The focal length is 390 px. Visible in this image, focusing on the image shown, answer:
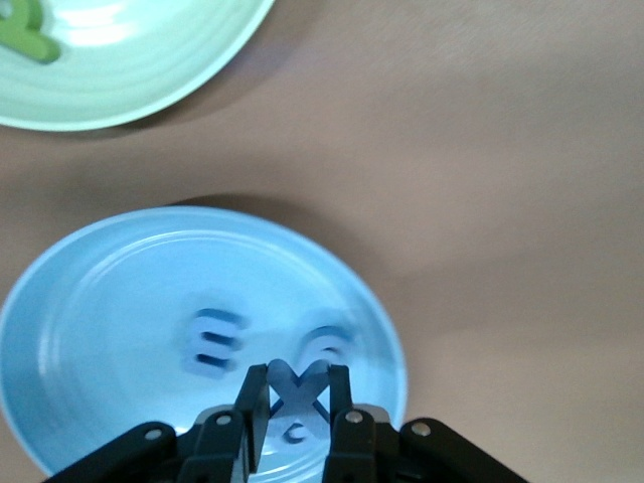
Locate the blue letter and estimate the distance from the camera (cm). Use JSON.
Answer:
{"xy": [292, 398], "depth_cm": 15.8}

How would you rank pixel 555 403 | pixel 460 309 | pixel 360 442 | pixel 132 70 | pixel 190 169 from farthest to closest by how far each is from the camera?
pixel 555 403 → pixel 460 309 → pixel 190 169 → pixel 132 70 → pixel 360 442

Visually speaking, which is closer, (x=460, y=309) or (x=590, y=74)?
(x=590, y=74)

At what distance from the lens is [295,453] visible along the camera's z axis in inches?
8.81

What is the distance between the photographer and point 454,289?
0.207m

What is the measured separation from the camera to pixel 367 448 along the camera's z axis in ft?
0.326

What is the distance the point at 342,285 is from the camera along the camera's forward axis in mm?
193

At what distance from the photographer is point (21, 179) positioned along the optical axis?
0.595ft

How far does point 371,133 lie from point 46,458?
23.1 cm

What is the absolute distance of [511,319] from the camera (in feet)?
0.701

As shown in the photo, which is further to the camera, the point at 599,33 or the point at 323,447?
the point at 323,447

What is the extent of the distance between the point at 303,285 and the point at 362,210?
0.047 m

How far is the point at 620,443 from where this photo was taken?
24.6 centimetres

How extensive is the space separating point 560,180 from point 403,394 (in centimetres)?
13.2

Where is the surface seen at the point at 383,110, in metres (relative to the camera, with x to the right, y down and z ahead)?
(0.027, -0.060, 0.176)

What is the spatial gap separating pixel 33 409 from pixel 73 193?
112 millimetres

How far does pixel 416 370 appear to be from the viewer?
0.733 ft

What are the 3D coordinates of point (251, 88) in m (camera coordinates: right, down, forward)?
(-0.032, -0.068, 0.171)
